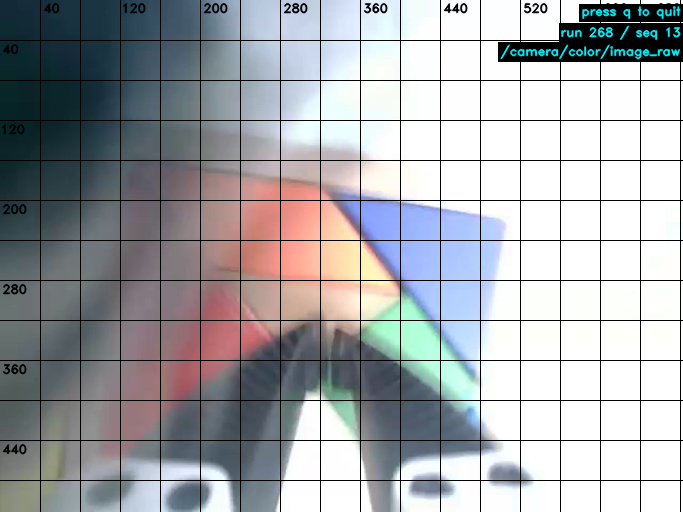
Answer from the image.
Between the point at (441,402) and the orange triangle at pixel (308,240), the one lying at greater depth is the orange triangle at pixel (308,240).
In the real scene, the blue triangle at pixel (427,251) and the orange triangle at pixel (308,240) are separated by 1.3 inches, point to point.
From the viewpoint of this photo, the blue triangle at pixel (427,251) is 5.4 inches away.
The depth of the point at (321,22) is 5.2 inches.
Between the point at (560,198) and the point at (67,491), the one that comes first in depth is the point at (67,491).
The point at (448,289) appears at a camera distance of 5.4 inches.
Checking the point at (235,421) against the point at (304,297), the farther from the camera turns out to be the point at (304,297).
